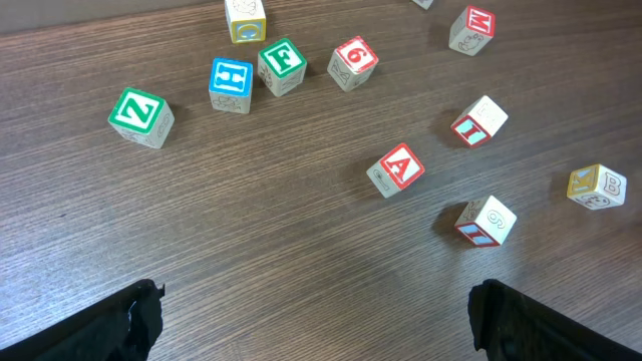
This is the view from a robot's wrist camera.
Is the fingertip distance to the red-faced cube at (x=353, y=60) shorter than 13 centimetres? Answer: no
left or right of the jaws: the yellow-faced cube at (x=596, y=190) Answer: right
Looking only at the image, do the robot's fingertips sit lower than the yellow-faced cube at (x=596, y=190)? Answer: yes
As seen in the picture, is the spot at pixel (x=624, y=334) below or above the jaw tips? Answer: below
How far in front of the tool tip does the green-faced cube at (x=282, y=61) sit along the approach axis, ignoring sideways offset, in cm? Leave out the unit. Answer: 20
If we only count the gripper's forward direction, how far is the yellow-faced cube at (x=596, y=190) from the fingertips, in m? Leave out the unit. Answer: 0.19
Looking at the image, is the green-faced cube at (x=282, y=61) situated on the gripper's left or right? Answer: left
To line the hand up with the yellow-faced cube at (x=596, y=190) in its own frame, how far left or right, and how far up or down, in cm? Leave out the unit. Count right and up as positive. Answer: 25, -6
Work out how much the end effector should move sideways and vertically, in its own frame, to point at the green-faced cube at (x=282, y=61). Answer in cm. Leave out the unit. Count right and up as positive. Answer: -3, 4
